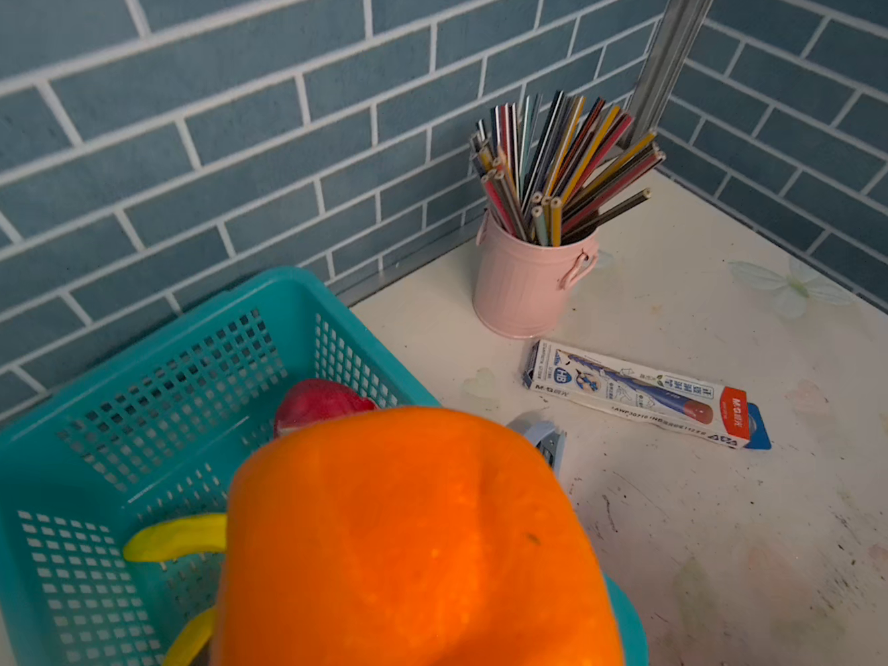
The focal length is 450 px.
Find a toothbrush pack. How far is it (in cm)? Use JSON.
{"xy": [698, 408], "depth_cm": 39.8}
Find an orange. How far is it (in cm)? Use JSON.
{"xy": [412, 592], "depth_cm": 6.2}
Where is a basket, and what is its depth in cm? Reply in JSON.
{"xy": [126, 455], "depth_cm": 36.0}
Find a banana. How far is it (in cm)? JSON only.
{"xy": [198, 534], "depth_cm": 33.2}
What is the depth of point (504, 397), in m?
0.424
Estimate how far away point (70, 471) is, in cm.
33.1
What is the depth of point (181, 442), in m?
0.386
